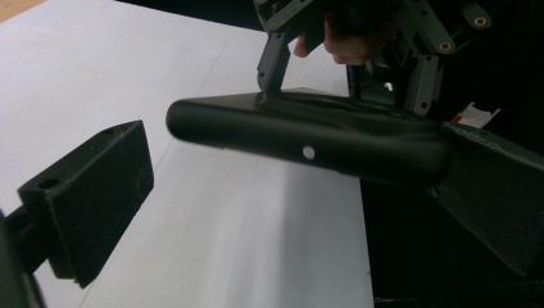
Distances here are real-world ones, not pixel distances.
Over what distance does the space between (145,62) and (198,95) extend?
101 mm

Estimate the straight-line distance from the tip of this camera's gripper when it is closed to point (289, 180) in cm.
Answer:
17.6

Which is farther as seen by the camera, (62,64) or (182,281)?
(62,64)

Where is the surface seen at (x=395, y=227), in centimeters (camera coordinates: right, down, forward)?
(11.6, 6.9, 26.1)

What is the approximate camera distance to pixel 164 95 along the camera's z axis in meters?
0.339

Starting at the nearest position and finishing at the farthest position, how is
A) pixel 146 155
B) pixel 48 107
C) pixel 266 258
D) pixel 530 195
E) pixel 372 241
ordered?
pixel 530 195, pixel 146 155, pixel 266 258, pixel 372 241, pixel 48 107

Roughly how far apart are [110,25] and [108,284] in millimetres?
408

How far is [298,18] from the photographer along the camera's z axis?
0.173 metres

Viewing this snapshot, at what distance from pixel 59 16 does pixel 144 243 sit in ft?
1.390

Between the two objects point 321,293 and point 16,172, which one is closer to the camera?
point 321,293

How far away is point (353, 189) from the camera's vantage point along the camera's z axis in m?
0.287

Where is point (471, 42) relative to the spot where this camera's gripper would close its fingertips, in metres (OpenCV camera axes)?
(0.105, -0.056, 0.044)

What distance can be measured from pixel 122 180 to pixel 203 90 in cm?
30.1

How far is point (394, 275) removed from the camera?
9.25 inches

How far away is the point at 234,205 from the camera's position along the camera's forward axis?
0.250 meters

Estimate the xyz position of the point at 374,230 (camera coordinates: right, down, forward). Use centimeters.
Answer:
(9.5, 7.1, 25.9)

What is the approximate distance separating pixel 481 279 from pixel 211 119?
22.4 cm

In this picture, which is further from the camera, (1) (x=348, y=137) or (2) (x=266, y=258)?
(2) (x=266, y=258)

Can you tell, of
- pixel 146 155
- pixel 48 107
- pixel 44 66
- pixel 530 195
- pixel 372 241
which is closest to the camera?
pixel 530 195

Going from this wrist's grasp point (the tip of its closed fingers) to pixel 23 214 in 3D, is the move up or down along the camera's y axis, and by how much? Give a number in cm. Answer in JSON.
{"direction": "down", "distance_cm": 1.7}

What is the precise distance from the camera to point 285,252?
22.7 cm

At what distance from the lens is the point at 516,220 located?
6.2 centimetres

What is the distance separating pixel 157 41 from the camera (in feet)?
1.383

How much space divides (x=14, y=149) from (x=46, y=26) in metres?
0.256

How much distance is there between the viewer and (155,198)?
0.241 m

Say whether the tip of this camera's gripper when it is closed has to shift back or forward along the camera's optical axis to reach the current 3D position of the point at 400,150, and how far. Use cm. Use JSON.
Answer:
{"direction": "back", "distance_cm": 4.6}

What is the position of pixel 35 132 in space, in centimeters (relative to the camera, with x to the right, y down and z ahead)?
(-23.0, -2.1, 26.9)
